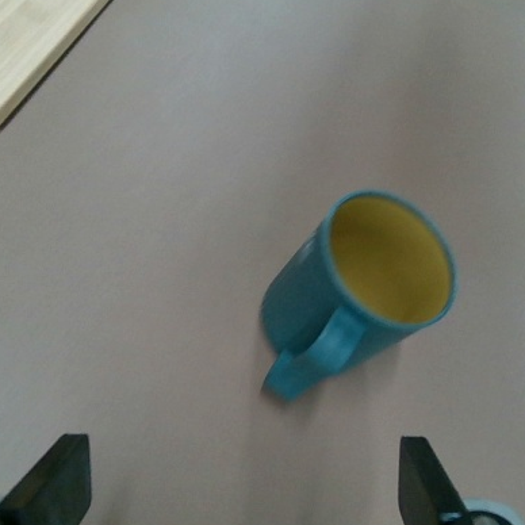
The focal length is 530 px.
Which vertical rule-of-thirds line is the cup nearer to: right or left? right
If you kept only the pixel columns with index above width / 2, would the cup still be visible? yes
